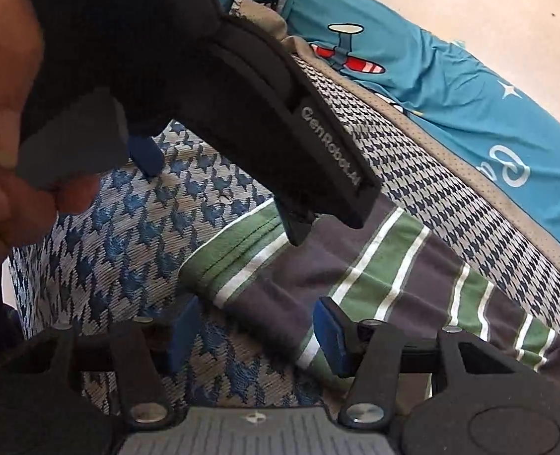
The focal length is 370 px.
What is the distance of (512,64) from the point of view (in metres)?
0.53

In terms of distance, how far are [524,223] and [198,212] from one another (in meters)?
0.48

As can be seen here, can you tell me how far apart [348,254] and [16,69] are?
221 mm

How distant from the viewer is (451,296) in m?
0.26

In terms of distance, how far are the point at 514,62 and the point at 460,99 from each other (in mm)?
159

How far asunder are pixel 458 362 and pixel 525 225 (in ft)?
1.67

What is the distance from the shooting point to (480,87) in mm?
517

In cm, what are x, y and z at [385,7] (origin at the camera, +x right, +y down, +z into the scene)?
(21.4, -42.7, 61.6)

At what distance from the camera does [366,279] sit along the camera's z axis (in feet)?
0.76

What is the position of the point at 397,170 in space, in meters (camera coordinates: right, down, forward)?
(0.142, -0.068, 0.427)

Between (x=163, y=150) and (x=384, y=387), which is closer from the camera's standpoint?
(x=384, y=387)

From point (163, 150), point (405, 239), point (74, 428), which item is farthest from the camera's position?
point (405, 239)

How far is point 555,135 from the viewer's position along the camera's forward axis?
45.4cm

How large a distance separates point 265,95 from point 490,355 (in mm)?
88

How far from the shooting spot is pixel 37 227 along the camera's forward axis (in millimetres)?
87

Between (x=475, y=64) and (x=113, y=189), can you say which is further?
(x=475, y=64)

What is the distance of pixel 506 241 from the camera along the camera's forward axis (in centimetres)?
40.5

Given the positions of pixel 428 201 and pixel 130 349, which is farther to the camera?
pixel 428 201

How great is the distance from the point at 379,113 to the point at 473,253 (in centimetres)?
31.7

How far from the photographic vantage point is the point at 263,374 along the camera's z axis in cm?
16.2

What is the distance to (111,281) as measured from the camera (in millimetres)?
176

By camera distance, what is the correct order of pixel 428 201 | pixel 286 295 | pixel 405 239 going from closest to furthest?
pixel 286 295 → pixel 405 239 → pixel 428 201

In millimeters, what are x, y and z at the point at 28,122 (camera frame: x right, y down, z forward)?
(-67, -28, 79)
